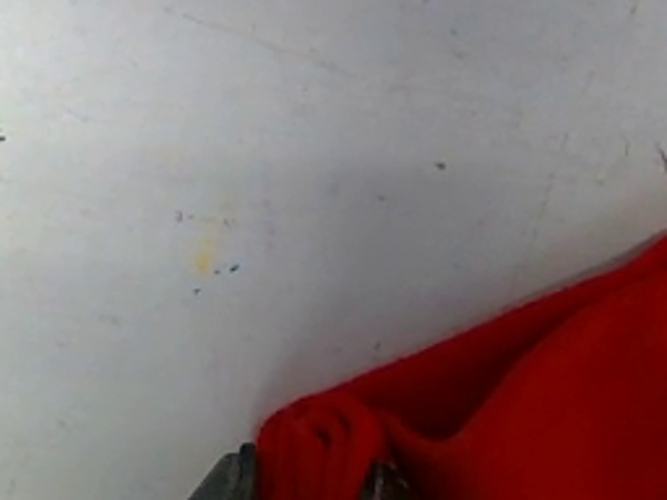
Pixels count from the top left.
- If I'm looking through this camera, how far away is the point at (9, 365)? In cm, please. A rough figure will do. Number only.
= 14
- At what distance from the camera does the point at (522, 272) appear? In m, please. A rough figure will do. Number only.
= 0.15
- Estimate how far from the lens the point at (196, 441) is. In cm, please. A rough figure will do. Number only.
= 15
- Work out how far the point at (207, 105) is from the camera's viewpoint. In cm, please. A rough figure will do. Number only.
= 13
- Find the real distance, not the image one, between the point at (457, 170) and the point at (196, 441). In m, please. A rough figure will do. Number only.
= 0.06
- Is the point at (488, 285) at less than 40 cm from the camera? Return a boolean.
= True
